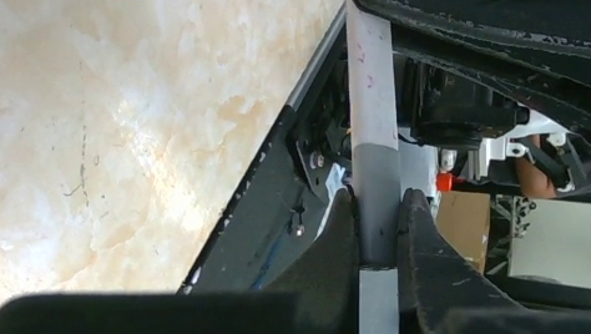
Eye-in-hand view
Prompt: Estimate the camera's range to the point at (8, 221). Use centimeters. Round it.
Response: 20 centimeters

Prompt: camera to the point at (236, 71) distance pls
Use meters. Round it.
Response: 0.32 meters

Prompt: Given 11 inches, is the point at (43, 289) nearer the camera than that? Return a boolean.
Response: true

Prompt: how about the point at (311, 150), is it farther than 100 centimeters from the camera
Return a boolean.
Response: false

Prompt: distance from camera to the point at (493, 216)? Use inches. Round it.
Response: 169 inches

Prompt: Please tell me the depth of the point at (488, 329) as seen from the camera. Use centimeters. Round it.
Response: 3 centimeters

